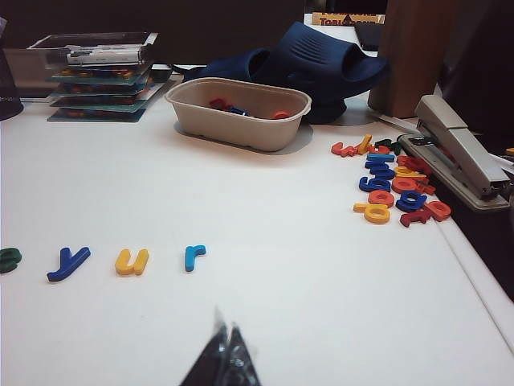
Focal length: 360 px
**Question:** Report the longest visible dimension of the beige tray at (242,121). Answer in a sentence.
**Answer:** I'd guess 0.168 m.

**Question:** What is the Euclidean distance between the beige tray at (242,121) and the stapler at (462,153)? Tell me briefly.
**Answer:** 0.237 m or so.

